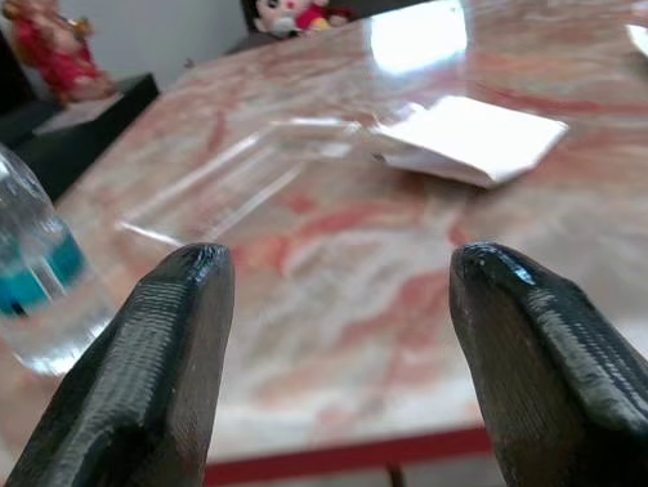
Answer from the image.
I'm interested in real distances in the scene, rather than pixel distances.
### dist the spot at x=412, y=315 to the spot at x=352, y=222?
9.5 centimetres

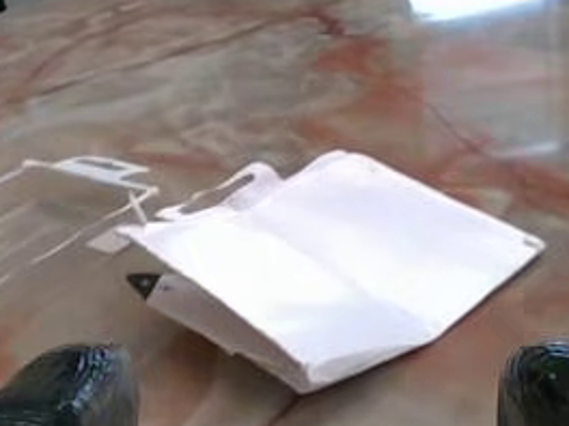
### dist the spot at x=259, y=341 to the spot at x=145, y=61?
38.4 centimetres

